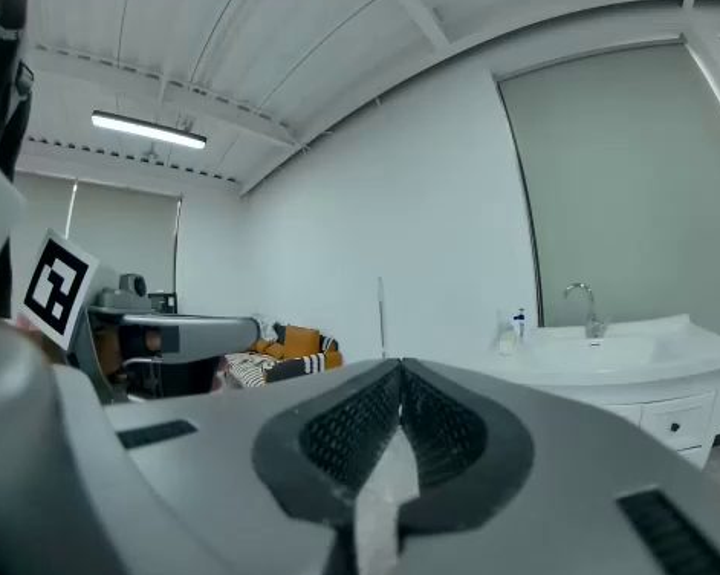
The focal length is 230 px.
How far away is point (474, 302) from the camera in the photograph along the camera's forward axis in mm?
1224

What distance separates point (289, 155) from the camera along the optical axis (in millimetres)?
2547

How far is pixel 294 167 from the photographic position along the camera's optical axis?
267.7cm

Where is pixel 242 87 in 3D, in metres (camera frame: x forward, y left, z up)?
(1.587, 1.173, 1.724)

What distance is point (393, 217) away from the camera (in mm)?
1606

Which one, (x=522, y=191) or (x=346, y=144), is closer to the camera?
(x=522, y=191)

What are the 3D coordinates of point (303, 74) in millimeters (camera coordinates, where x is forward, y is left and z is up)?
(1483, 573, 1753)

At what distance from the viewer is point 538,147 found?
979mm

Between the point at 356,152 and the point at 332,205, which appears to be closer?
the point at 356,152

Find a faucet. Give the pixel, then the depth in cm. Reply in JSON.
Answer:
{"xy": [595, 328], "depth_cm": 72.3}

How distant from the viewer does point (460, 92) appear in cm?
114.5

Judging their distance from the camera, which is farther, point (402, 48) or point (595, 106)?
point (402, 48)

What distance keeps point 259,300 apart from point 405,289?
2501 millimetres

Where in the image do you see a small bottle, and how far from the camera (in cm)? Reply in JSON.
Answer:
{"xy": [517, 326], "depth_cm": 96.4}

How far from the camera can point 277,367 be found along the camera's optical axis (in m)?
1.655

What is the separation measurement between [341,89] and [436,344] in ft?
7.455

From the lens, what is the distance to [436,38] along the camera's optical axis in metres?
0.941

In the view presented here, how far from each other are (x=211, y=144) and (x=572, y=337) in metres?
3.947

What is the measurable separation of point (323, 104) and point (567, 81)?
213.4cm
